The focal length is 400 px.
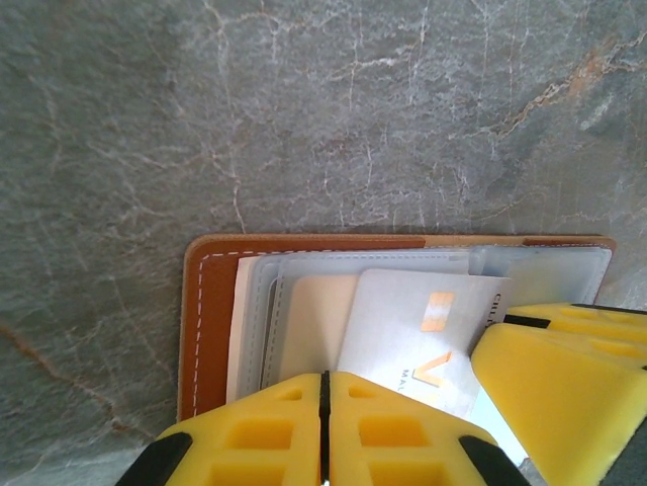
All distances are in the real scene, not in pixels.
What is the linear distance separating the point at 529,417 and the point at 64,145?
0.110 m

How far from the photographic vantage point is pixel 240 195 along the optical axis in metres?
0.076

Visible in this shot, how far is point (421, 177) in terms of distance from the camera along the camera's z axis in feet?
0.316

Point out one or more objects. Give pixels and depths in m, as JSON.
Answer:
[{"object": "open holder", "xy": [207, 304], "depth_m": 0.079}]

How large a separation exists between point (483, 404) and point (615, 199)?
0.295ft

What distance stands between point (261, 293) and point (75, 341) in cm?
3.5

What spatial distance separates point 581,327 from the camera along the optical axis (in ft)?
0.365

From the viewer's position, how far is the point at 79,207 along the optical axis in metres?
0.064

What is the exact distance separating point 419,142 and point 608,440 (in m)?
0.074

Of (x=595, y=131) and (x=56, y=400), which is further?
(x=595, y=131)

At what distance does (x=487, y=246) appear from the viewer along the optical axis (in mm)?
113

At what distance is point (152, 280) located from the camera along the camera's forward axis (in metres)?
0.074

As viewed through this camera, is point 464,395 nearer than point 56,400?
No

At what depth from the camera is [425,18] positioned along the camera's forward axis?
8.2cm

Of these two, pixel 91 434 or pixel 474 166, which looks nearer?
pixel 91 434

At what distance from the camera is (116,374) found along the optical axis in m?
0.077

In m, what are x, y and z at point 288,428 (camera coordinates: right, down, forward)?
(-0.005, 0.032, 0.069)

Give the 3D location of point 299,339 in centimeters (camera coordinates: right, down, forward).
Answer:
(-0.4, 2.2, 9.0)
